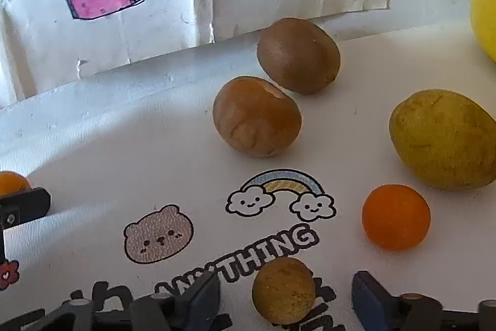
object width the orange fruit at (395, 216): 34mm
object width the small brown-yellow fruit at (284, 292): 26mm
